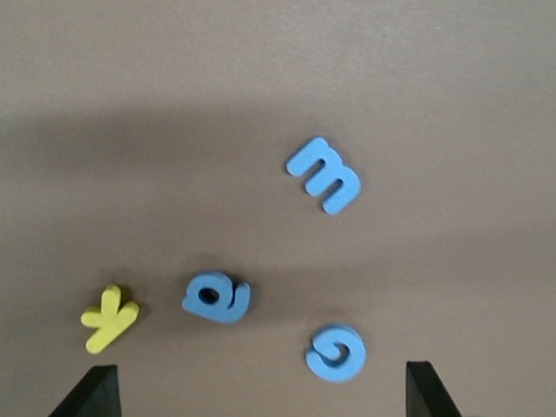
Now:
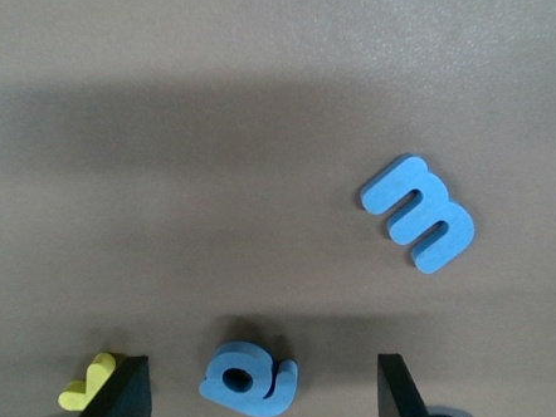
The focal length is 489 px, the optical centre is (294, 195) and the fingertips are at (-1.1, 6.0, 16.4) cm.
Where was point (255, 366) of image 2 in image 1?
[220, 286]
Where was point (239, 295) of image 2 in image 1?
[207, 237]
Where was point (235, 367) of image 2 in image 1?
[207, 287]
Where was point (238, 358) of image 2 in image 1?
[208, 280]
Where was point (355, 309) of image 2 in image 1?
[287, 243]
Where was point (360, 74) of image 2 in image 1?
[282, 86]
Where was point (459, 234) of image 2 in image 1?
[351, 187]
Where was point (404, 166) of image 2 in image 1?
[313, 144]
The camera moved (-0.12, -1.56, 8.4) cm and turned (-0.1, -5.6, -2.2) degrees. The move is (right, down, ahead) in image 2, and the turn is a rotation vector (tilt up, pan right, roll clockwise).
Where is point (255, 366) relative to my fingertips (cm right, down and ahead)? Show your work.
Same point in image 1: (220, 286)
Lens distortion: small
With the camera's turn undone = (220, 286) rotated by (0.1, 5.6, 2.2) degrees = (265, 282)
Parallax in y = 282 − 366 = -84 px
Pixels from centre = 282 − 195 = 87 px
Depth = (focal length × move down − pixels from centre × move ahead) ÷ parallax = (489 × (-1.56) − 87 × 8.4) ÷ (-84) = (-762.84 − 730.8) ÷ (-84) = -1493.64 ÷ (-84) = 17.8 cm
Right of the camera = (x − centre x) × depth ÷ focal length = (255 − 294) × 17.8 ÷ 489 = -1.4 cm
Down from the camera = (y − centre y) × depth ÷ focal length = (366 − 195) × 17.8 ÷ 489 = 6.2 cm
Offset = (right, down, depth) − fingertips = (-1.4, 6.2, 17.8) − (-1.1, 6.0, 16.4) = (-0.3, 0.2, 1.4) cm
Would the fingertips close on that exact spot? maybe
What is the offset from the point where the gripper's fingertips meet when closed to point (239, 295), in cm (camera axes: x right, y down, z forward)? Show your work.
Same point in image 1: (207, 237)
Lens distortion: small
With the camera's turn undone = (207, 237) rotated by (0.1, 5.6, 2.2) degrees = (254, 233)
Parallax in y = 233 − 295 = -62 px
Pixels from centre = 233 − 195 = 38 px
Depth = (focal length × move down − pixels from centre × move ahead) ÷ parallax = (489 × (-1.56) − 38 × 8.4) ÷ (-62) = (-762.84 − 319.2) ÷ (-62) = -1082.04 ÷ (-62) = 17.5 cm
Right of the camera = (x − centre x) × depth ÷ focal length = (239 − 294) × 17.5 ÷ 489 = -2.0 cm
Down from the camera = (y − centre y) × depth ÷ focal length = (295 − 195) × 17.5 ÷ 489 = 3.6 cm
Offset = (right, down, depth) − fingertips = (-2.0, 3.6, 17.5) − (-1.1, 6.0, 16.4) = (-0.9, -2.4, 1.1) cm
Would the fingertips close on that exact spot? no
